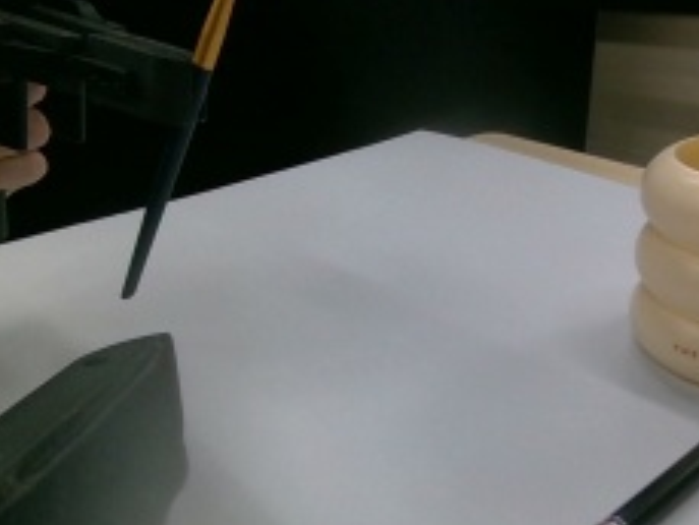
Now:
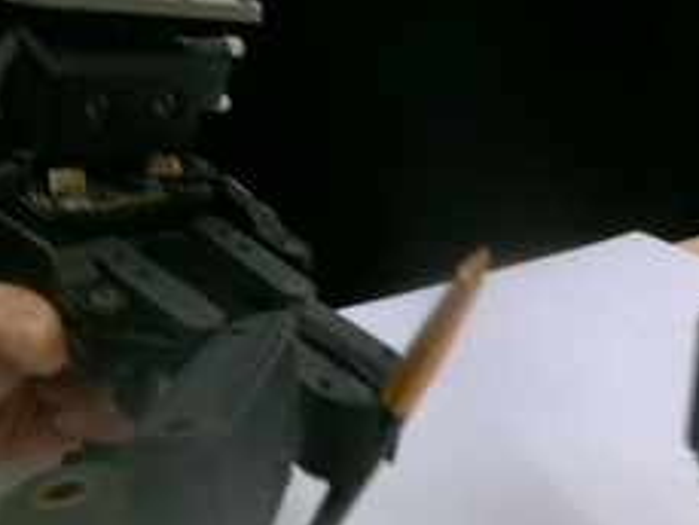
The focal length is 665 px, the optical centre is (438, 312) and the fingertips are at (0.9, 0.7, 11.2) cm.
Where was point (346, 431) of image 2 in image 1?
[176, 76]
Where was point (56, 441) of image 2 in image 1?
out of view
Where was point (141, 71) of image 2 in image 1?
out of view
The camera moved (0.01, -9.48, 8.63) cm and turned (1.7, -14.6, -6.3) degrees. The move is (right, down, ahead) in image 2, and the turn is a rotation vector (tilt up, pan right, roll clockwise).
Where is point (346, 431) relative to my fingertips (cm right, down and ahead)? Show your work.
Same point in image 1: (176, 76)
Lens distortion: small
With the camera's turn undone = (176, 76) rotated by (-1.7, 14.6, 6.3) degrees = (383, 95)
Shift in y = 95 − 431 = -336 px
Pixels from centre = 95 − 312 = -217 px
Depth = (focal length × move down − pixels from centre × move ahead) ÷ shift = (665 × (-9.48) − (-217) × 8.63) ÷ (-336) = (-6304.2 − (-1872.71)) ÷ (-336) = -4431.49 ÷ (-336) = 13.2 cm
Right of the camera = (x − centre x) × depth ÷ focal length = (346 − 438) × 13.2 ÷ 665 = -1.8 cm
Down from the camera = (y − centre y) × depth ÷ focal length = (431 − 312) × 13.2 ÷ 665 = 2.4 cm
Offset = (right, down, depth) − fingertips = (-1.8, 2.4, 13.2) − (0.9, 0.7, 11.2) = (-2.7, 1.7, 2.0) cm
Between the fingers? no
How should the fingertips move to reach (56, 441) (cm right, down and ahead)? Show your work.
Same point in image 1: out of view, so can't triangulate
Depth by eye ≈ 22.8 cm
Right of the camera = (x − centre x) × depth ÷ focal length = (56 − 438) × 22.8 ÷ 665 = -13.1 cm
Down from the camera = (y − centre y) × depth ÷ focal length = (441 − 312) × 22.8 ÷ 665 = 4.4 cm
Offset = (right, down, depth) − fingertips = (-13.1, 4.4, 22.8) − (0.9, 0.7, 11.2) = (-14.0, 3.7, 11.6) cm
Between the fingers? no
